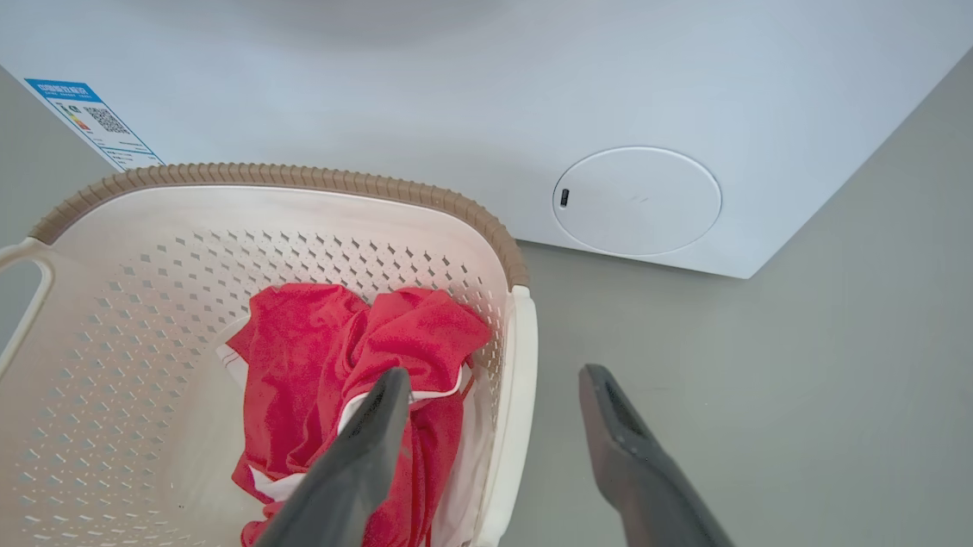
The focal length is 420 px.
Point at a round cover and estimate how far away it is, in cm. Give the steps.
Location: (635, 202)
Opposite edges: (553, 201), (721, 201)
Apparent size = 721 − 553 = 168 px
Real size ≈ 9.7 cm
Distance from the camera = focal length × real size / apparent size = 420 × 9.7 / 168 = 24.2 cm
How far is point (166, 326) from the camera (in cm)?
27.0
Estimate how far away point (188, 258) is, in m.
0.25
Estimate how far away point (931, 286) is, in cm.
35.3
